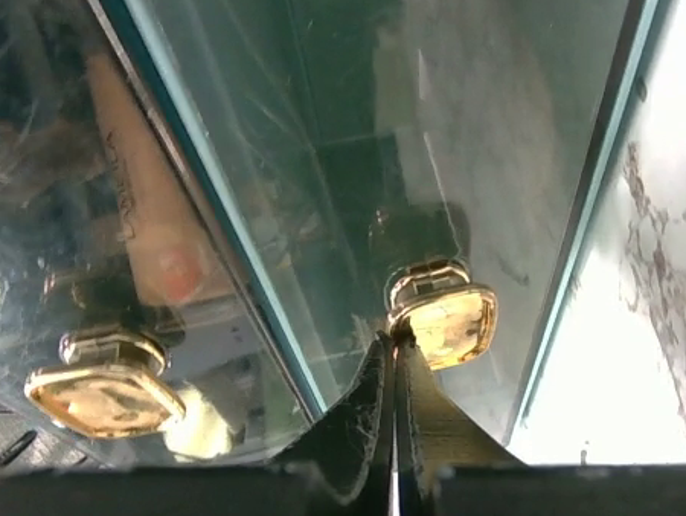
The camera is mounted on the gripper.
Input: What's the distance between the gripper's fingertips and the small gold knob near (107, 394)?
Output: 7.1 cm.
